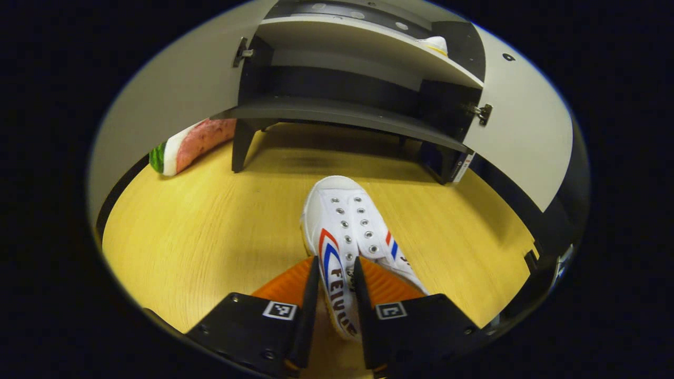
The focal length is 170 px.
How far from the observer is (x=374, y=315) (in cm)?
6.2

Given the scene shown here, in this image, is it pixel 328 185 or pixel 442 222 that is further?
pixel 442 222

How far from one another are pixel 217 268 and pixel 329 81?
0.54 m

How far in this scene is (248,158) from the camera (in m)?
0.31

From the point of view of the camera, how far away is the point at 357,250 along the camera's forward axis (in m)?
0.14

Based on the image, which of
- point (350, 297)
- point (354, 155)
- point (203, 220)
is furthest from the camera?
point (354, 155)

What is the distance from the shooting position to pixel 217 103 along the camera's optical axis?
5.06 inches

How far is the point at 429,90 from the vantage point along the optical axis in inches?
14.93

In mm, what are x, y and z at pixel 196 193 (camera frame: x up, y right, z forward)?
(-4, -223, 200)

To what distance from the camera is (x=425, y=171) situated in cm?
40.5

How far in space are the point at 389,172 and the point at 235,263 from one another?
1.115 ft

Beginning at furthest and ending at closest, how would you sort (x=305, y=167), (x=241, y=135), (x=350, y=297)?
(x=305, y=167)
(x=241, y=135)
(x=350, y=297)

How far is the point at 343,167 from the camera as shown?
0.34m

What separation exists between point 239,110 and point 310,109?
0.322 feet

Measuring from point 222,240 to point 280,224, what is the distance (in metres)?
0.08

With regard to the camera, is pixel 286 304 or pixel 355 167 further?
pixel 355 167

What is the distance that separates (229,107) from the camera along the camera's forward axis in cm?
16.1

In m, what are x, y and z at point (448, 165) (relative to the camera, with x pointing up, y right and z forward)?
(0.072, 0.269, 0.334)

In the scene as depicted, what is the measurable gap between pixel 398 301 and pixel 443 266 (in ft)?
0.53

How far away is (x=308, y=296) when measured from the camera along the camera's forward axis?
0.279 feet

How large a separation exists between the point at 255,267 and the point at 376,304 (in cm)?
12.9

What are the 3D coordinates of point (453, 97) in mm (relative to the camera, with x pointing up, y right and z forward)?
(282, 305, 291)

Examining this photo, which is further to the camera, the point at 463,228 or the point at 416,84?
the point at 416,84
